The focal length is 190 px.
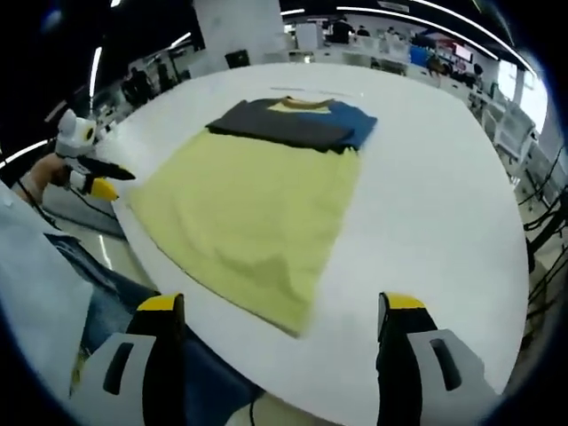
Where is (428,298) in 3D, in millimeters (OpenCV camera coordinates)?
(135, 78, 118)

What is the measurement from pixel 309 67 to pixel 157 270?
100.4 centimetres

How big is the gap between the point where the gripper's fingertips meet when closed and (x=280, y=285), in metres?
0.027

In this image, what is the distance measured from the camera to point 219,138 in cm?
33.7

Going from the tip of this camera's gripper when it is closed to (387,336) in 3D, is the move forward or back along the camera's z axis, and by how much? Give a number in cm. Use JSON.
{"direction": "back", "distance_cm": 6.3}

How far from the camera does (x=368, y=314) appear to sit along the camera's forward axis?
0.126 metres

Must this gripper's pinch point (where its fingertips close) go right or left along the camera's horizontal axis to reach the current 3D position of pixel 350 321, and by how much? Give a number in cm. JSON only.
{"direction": "right", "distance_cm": 4.5}

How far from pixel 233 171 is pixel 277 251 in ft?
0.477

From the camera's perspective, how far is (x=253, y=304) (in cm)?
14.8

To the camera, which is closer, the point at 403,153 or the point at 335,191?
the point at 335,191

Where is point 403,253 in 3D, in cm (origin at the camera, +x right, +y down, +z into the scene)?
(11.9, 3.9, 15.1)

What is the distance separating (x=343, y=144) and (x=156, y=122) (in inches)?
28.99

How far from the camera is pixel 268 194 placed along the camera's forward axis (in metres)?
0.220

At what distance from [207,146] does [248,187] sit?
16.7 centimetres

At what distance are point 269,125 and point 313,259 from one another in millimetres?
271

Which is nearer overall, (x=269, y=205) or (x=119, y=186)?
(x=269, y=205)

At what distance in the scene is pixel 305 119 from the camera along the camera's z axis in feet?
1.072

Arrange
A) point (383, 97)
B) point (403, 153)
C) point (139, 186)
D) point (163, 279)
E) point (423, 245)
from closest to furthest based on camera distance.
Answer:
point (423, 245)
point (163, 279)
point (403, 153)
point (139, 186)
point (383, 97)

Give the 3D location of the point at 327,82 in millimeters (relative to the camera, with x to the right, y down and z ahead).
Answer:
(159, -450, 516)

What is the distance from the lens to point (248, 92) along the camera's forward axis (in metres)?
0.535

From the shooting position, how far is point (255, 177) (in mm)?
245

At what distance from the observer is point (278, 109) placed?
383mm

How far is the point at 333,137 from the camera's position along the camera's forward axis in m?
0.269

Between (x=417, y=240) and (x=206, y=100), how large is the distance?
2.503ft

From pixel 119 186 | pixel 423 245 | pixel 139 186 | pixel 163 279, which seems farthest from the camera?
pixel 119 186

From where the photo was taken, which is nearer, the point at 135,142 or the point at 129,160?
the point at 129,160

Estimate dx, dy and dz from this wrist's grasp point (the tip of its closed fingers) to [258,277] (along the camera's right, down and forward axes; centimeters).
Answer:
(-3.1, 0.1, 3.2)
